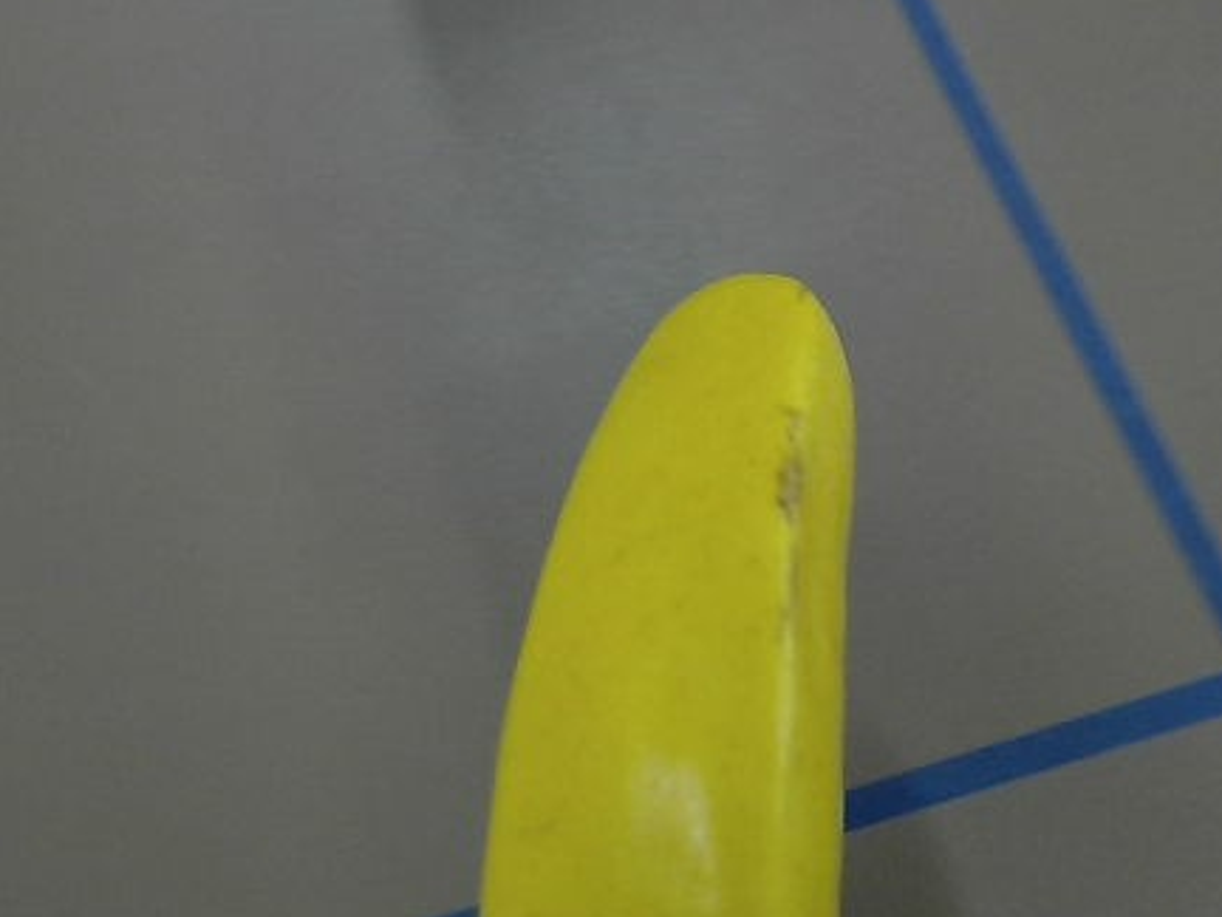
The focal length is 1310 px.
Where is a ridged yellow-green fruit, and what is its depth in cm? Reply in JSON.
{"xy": [663, 861], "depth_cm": 11.9}
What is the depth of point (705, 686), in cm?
12.8
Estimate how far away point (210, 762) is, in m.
0.414
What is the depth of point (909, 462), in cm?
37.1
